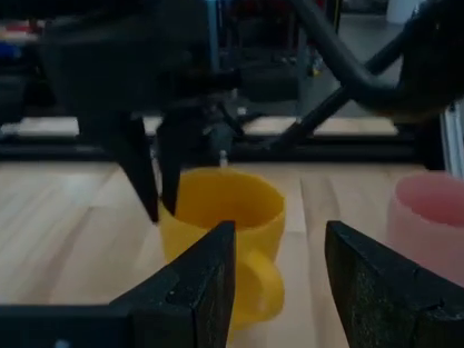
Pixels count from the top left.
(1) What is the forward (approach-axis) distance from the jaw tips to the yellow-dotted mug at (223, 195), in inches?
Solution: About 6.6 in.
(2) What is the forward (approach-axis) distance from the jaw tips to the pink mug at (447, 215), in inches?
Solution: About 8.3 in.
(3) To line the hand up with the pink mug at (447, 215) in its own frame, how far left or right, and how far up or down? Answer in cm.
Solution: The in-plane displacement from the gripper axis to the pink mug at (447, 215) amounts to 17.3 cm to the right and 9.3 cm down.
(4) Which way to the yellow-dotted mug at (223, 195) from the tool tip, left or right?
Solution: From what I can see, left.
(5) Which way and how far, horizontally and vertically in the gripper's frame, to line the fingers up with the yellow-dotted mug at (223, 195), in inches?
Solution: Aligning the claw with the yellow-dotted mug at (223, 195) in the gripper's frame takes 1.4 in to the left and 2.2 in down.
